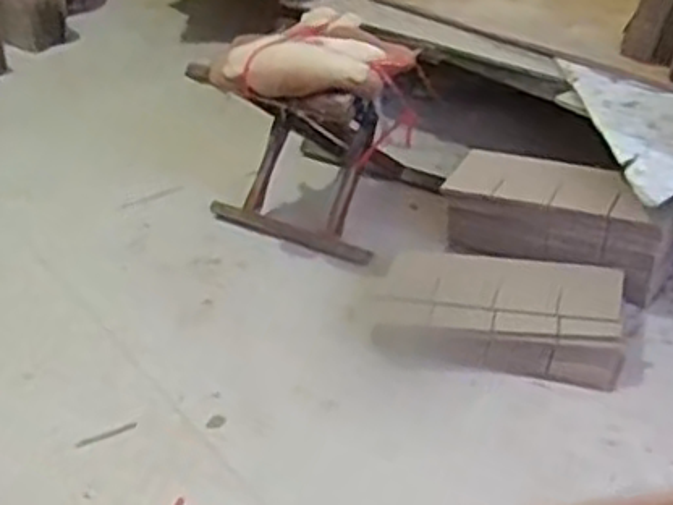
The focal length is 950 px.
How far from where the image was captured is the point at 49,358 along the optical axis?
1389 mm

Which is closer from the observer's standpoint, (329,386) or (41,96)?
(329,386)

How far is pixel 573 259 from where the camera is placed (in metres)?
1.36

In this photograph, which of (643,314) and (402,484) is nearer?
(402,484)

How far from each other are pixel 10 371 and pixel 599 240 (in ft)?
2.81

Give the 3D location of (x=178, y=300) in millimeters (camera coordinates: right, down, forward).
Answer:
(-250, 76, 1516)

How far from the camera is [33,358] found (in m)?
1.39

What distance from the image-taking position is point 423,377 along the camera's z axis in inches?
50.53

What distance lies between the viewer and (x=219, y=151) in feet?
6.22

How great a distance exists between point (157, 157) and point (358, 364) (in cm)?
77.2

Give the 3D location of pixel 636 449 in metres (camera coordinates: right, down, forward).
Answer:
(0.376, 0.247, 1.172)

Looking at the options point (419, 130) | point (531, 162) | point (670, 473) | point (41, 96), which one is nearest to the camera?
point (670, 473)

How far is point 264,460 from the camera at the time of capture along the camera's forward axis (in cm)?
122.2

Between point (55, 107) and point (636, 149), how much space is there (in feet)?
4.45

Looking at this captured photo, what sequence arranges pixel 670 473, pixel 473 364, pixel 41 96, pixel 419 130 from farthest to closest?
pixel 41 96 > pixel 419 130 > pixel 473 364 > pixel 670 473

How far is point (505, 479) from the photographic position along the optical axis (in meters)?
1.14

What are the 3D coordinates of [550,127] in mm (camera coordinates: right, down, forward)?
(355, -208, 1557)

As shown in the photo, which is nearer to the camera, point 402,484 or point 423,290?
point 402,484

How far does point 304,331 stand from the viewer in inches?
54.97

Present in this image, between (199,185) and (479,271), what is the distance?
2.242 feet

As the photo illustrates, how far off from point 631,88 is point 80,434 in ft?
3.12

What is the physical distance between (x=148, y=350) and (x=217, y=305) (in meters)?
0.14

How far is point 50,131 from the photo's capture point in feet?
6.72
